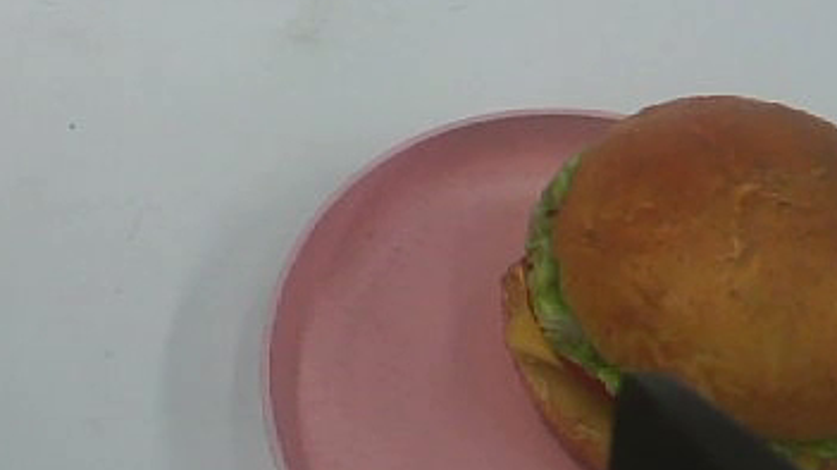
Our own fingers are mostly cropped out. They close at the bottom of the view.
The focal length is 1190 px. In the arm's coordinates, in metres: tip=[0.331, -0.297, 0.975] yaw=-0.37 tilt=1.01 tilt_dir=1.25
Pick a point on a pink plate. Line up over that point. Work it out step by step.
Pink plate: pixel (411, 428)
Going straight down, the gripper lands: below the image
Offset right in the image ≈ 0.033 m
Offset up in the image ≈ 0.109 m
Image right, in the arm's axes = (cos(yaw), sin(yaw)) = (cos(-0.37), sin(-0.37)) = (0.932, -0.362)
Image up, in the arm's axes = (-sin(yaw), cos(yaw)) = (0.362, 0.932)
Move = offset right * image right + offset up * image up = 0.033 * (0.932, -0.362) + 0.109 * (0.362, 0.932) = (0.070, 0.090) m
New position = tip + move = (0.331, -0.297) + (0.070, 0.090) = (0.401, -0.207) m
Distance to move = sqrt(0.070^2 + 0.090^2) = 0.114 m
Already lined up (within 0.02 m)? 0.114 >= 0.02, so no
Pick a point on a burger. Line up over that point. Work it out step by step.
Burger: pixel (742, 270)
Going straight down, the gripper lands: below the image
Offset right in the image ≈ 0.113 m
Offset up in the image ≈ 0.112 m
Image right, in the arm's axes = (cos(yaw), sin(yaw)) = (cos(-0.37), sin(-0.37)) = (0.932, -0.362)
Image up, in the arm's axes = (-sin(yaw), cos(yaw)) = (0.362, 0.932)
Move = offset right * image right + offset up * image up = 0.113 * (0.932, -0.362) + 0.112 * (0.362, 0.932) = (0.146, 0.063) m
New position = tip + move = (0.331, -0.297) + (0.146, 0.063) = (0.477, -0.234) m
Distance to move = sqrt(0.146^2 + 0.063^2) = 0.159 m
Already lined up (within 0.02 m)? 0.159 >= 0.02, so no
